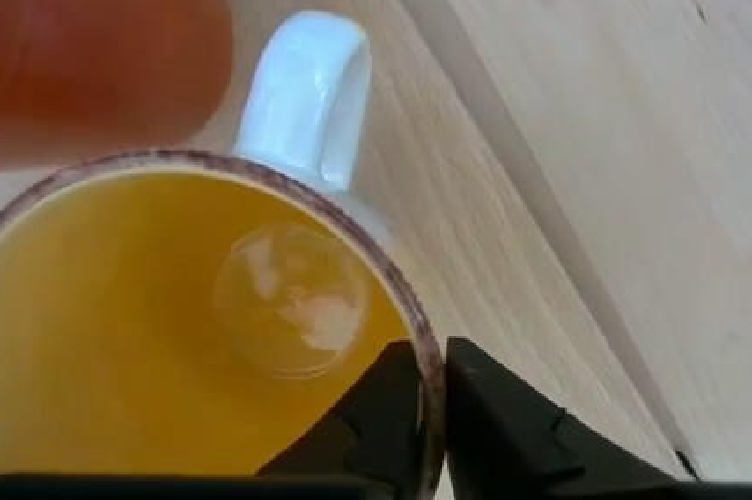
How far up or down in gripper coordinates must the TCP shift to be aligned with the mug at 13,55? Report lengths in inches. up by 2.2 inches
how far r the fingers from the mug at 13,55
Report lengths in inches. approx. 3.8 inches
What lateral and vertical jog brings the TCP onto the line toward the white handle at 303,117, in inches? left by 0.9 inches, up by 1.8 inches
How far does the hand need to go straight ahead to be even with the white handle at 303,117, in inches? approx. 0.5 inches
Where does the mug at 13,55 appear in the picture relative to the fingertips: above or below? above
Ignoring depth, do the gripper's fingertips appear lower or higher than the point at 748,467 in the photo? higher
